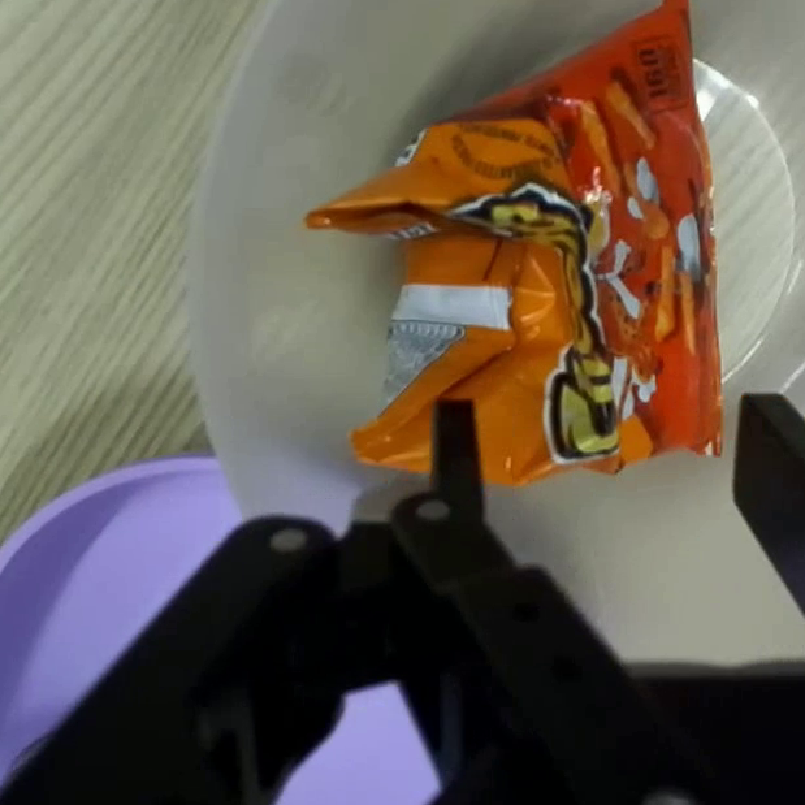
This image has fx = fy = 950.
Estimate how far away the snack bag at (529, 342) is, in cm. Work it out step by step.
Physical size ~ 8.1 cm
Endpoints: (495, 97), (548, 475)
Size in pixels = sqrt((548 - 495)**2 + (475 - 97)**2) = 382 px
Distance from the camera = focal length * physical size / size in pixels = 950 * 8.1 / 382 = 20.1 cm
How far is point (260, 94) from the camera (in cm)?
16.4
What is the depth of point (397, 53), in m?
0.211
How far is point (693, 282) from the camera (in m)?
0.234
